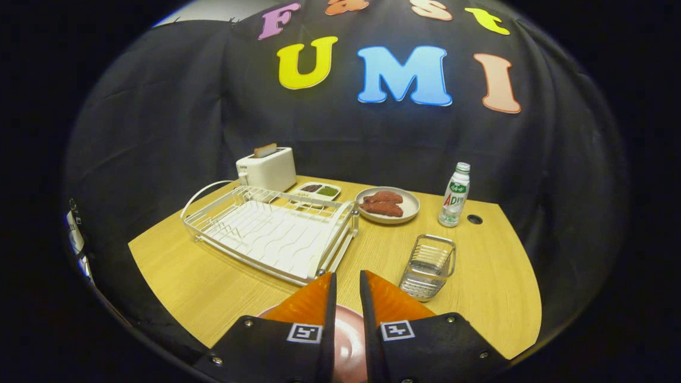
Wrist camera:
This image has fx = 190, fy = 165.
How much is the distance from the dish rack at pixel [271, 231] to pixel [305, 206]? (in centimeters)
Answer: The distance is about 15.8 cm.
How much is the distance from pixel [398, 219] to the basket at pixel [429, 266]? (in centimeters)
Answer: The distance is about 18.9 cm.
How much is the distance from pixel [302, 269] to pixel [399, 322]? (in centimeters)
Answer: The distance is about 32.3 cm.
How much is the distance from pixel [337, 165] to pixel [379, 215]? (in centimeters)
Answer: The distance is about 35.4 cm.
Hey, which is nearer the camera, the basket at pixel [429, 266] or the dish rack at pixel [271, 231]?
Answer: I'd say the basket.
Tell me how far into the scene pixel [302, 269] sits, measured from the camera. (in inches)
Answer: Roughly 13.8 in.
